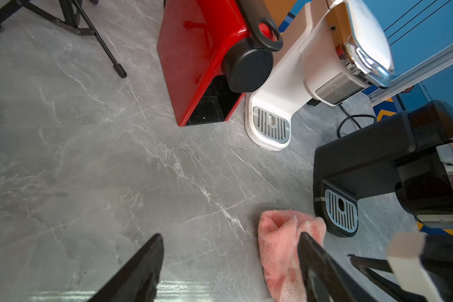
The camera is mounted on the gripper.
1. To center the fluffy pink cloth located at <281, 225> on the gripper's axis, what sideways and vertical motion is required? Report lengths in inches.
Right by 3.1 in / down by 5.7 in
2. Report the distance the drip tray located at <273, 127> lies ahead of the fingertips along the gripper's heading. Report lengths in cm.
29.9 cm
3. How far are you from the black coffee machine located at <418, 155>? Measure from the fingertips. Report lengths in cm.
35.1 cm
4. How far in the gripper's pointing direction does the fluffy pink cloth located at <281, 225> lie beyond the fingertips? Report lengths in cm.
12.9 cm
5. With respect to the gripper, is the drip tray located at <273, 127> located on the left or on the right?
Right
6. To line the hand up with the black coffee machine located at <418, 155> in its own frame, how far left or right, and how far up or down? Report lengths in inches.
Right by 11.7 in / down by 2.1 in
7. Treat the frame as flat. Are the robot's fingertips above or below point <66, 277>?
Above
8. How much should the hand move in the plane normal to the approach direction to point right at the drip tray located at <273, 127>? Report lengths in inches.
Right by 3.6 in / down by 2.2 in
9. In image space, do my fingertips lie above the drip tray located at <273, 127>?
No
